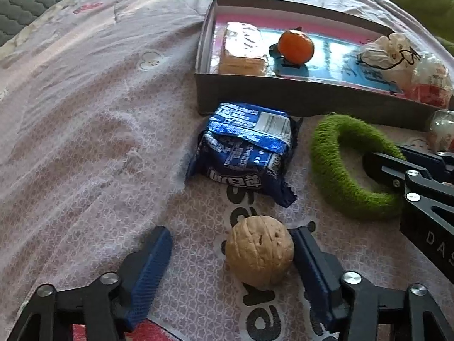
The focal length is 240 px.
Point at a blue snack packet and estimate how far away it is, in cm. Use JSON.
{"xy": [248, 151], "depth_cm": 12.9}
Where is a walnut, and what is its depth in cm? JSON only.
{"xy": [259, 251], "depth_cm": 9.8}
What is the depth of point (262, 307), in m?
0.10
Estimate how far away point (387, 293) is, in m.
0.07
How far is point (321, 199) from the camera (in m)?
0.14
